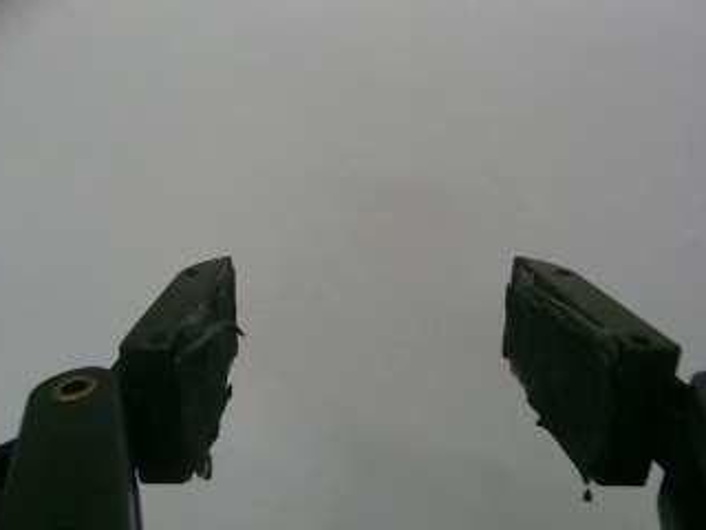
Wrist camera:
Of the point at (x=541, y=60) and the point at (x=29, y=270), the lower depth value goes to the point at (x=29, y=270).
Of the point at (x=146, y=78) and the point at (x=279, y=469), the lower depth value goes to the point at (x=279, y=469).
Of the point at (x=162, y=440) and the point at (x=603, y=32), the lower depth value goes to the point at (x=162, y=440).
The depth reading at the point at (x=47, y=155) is 26 cm.
